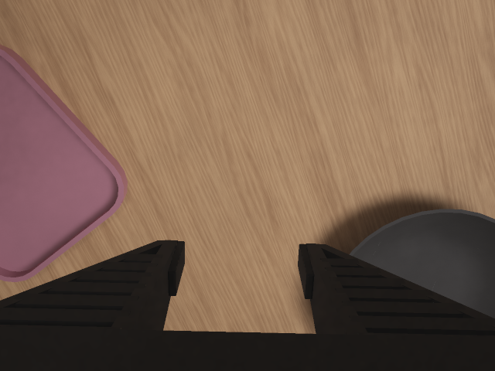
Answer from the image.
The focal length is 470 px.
lateral correction for the tray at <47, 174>: left
tool tip to the surface at <443, 107>: 31.0 centimetres
the surface at <390, 140> camera depth: 38.3 centimetres
L/R of the surface at <490, 209> w.r.t. gripper: right
